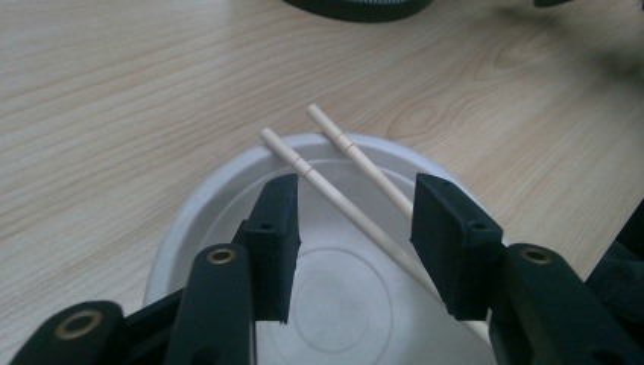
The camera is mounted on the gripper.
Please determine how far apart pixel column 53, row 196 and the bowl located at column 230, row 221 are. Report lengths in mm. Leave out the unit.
102
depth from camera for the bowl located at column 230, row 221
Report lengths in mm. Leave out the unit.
110
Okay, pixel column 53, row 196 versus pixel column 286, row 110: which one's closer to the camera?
pixel column 53, row 196
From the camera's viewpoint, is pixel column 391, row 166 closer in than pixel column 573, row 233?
yes
